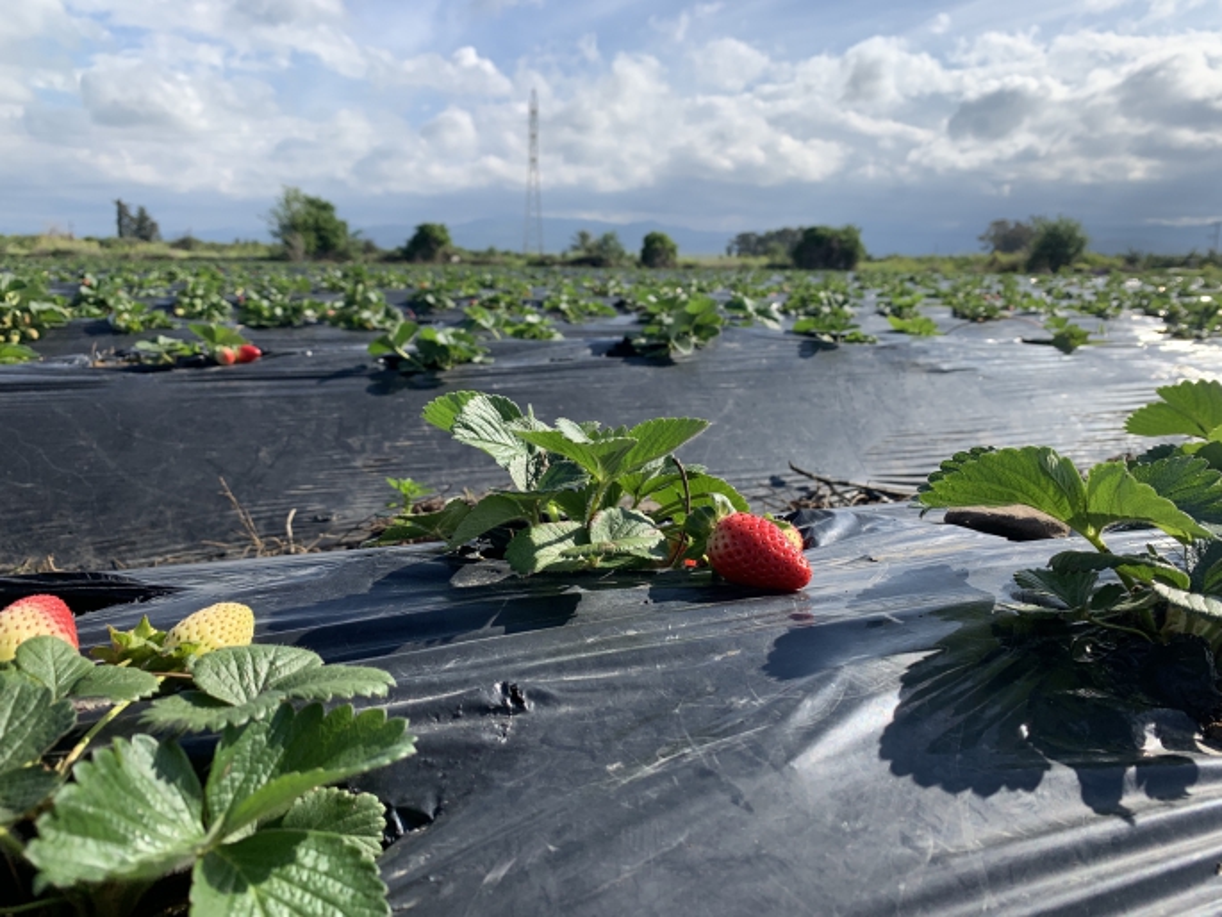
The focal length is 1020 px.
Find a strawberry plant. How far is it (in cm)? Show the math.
Pixel: (577, 491)
Endpoints: (402, 516), (744, 509)
Span in the image = √((744 − 402)² + (516 − 509)²) = 342 px
True span ≈ 14.2 cm
Depth = focal length × true span / span in the image = 1020 × 14.2 / 342 = 42.4 cm
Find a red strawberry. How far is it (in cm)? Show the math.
Pixel: (757, 553)
Endpoints: (712, 534), (809, 577)
Span in the image = √((809 − 712)² + (577 − 534)²) = 106 px
True span ≈ 4.4 cm
Depth = focal length × true span / span in the image = 1020 × 4.4 / 106 = 42.3 cm
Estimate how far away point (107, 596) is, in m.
0.432
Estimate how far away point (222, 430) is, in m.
0.567
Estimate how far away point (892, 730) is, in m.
0.396
